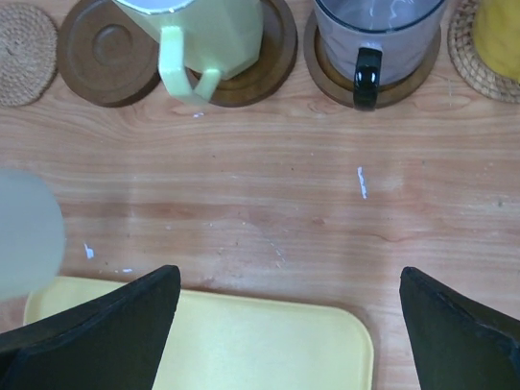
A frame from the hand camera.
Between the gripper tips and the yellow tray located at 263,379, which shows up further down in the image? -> the yellow tray located at 263,379
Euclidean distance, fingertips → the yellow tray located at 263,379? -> approximately 19.0 cm
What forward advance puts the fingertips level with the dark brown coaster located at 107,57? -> approximately 25.6 cm
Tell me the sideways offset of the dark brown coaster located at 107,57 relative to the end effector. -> left 17.3 cm
